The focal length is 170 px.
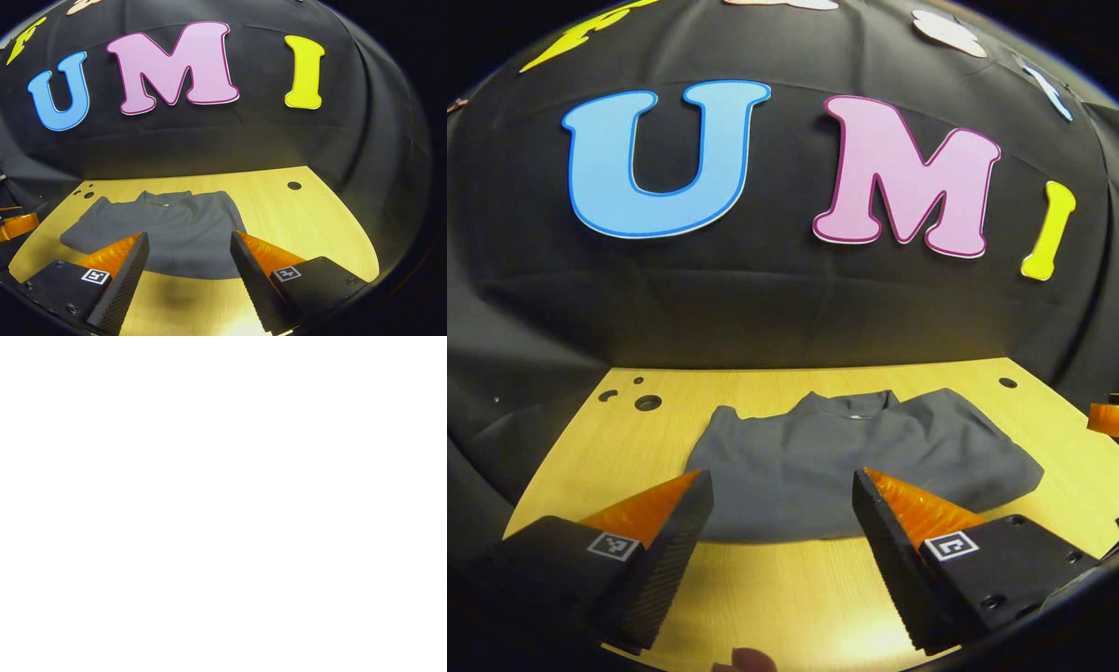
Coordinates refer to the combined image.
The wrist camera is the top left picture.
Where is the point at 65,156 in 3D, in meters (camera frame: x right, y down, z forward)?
(-0.667, -0.058, 0.460)

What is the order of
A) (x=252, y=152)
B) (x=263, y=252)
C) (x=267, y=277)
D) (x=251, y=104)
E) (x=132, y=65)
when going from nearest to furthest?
(x=267, y=277) < (x=263, y=252) < (x=132, y=65) < (x=251, y=104) < (x=252, y=152)

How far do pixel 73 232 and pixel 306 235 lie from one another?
2.183 feet

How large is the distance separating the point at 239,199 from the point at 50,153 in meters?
0.84

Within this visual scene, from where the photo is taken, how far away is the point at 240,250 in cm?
11.7

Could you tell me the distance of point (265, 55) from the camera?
37.5 cm

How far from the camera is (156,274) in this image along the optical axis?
26.1 centimetres

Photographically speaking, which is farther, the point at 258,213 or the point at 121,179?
the point at 121,179

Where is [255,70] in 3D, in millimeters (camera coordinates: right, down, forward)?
(115, -320, 405)

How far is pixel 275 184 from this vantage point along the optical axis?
59.3 centimetres

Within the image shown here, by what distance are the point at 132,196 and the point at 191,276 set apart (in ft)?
1.34

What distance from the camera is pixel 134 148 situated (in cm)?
52.1

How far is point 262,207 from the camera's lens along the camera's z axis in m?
0.49

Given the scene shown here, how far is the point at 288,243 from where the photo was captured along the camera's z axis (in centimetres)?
34.8

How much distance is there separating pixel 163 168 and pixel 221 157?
0.23 metres

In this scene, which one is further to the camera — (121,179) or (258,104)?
(121,179)

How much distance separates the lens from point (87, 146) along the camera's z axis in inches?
18.36
